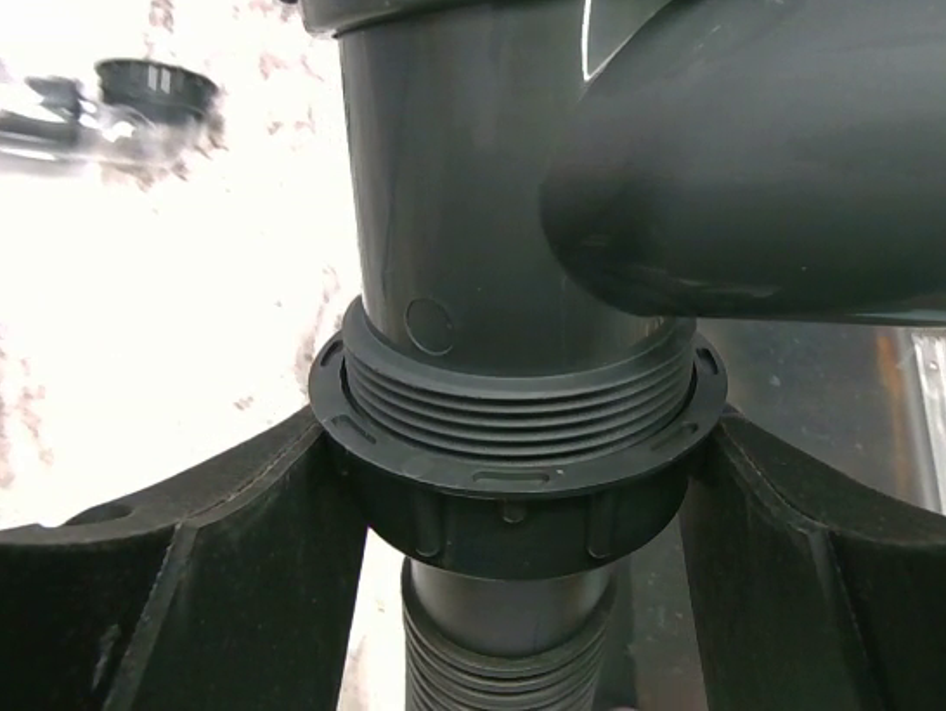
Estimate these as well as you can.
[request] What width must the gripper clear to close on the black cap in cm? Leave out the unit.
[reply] 3.6
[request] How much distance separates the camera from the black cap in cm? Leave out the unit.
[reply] 41.1
